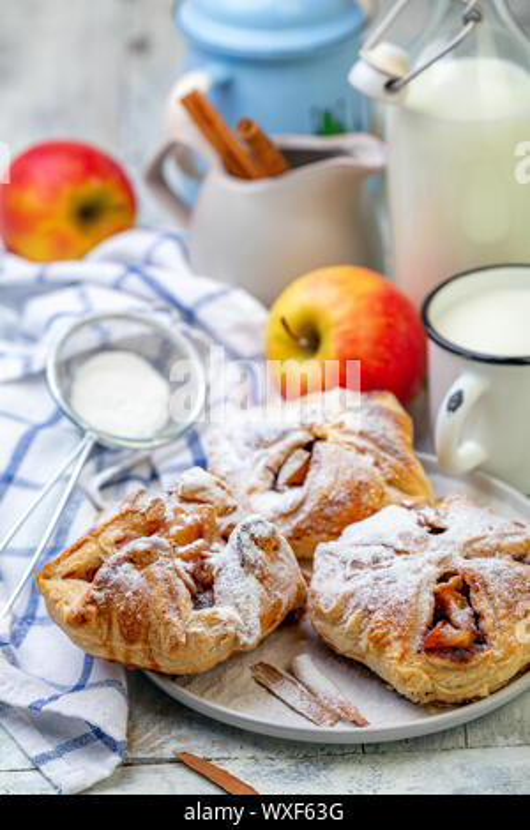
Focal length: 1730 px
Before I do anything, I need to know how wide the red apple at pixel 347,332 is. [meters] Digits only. 0.075
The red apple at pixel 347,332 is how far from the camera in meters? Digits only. 0.810
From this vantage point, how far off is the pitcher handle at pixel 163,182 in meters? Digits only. 0.938
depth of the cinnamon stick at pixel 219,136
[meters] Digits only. 0.873
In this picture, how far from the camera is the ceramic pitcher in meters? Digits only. 0.872
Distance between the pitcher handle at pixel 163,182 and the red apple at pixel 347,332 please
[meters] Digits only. 0.181
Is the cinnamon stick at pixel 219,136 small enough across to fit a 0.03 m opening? yes
